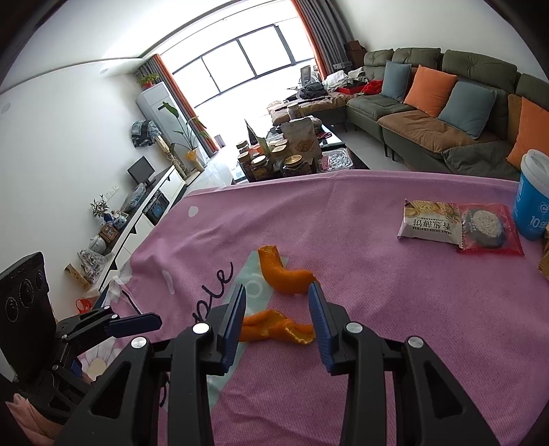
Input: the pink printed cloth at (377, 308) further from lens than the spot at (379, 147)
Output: no
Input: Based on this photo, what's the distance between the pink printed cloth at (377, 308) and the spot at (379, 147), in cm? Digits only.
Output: 177.9
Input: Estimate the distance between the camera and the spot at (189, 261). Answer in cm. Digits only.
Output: 24.0
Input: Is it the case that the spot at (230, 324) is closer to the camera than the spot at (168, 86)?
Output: yes
